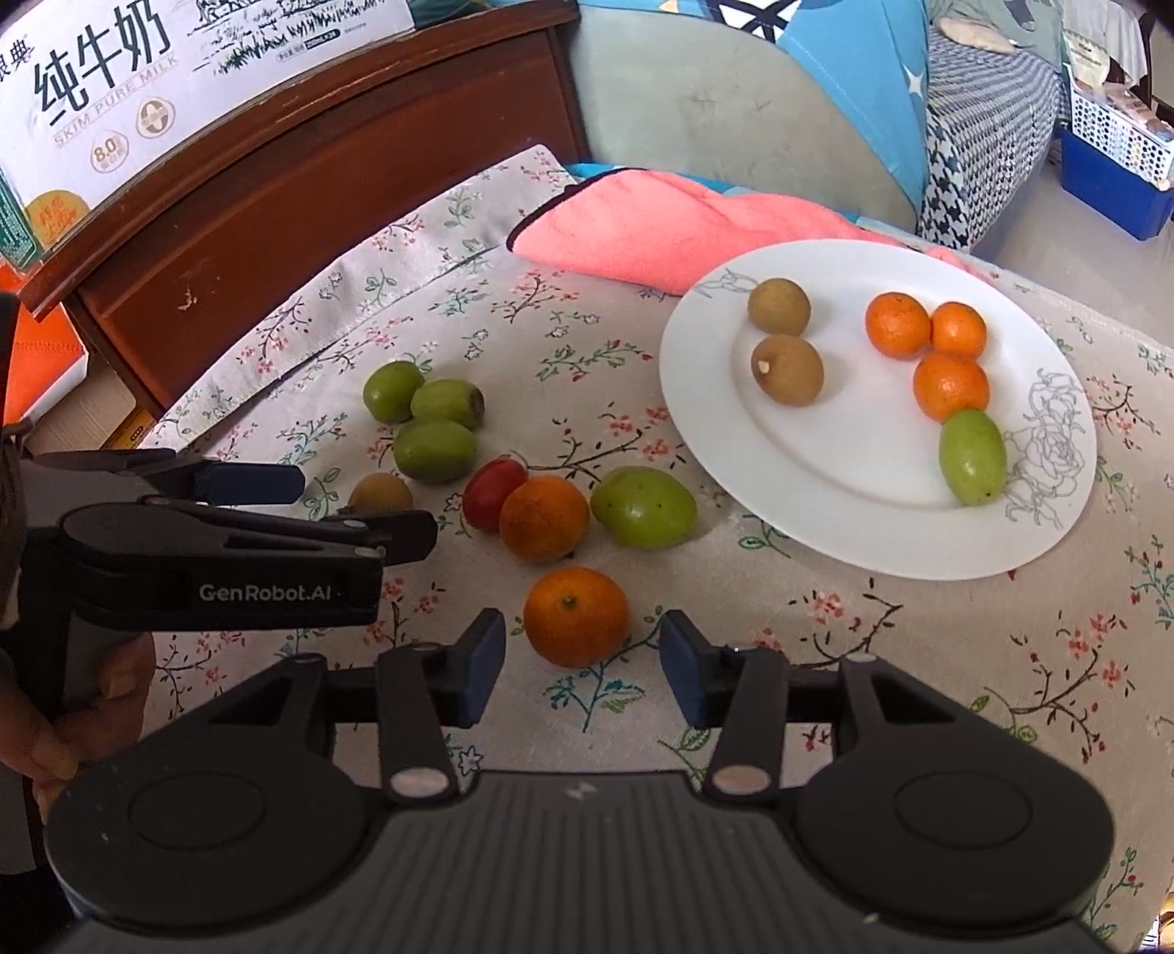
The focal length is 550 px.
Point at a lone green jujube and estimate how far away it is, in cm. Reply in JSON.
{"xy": [644, 507], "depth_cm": 17.8}
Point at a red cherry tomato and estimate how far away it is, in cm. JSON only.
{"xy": [494, 492], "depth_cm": 20.3}
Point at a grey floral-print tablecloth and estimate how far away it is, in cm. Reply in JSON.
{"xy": [918, 661], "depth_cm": 14.4}
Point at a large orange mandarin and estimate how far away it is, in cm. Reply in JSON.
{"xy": [544, 518], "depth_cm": 18.3}
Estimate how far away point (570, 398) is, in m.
0.246
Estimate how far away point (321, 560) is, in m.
0.124
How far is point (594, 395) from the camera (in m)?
0.244
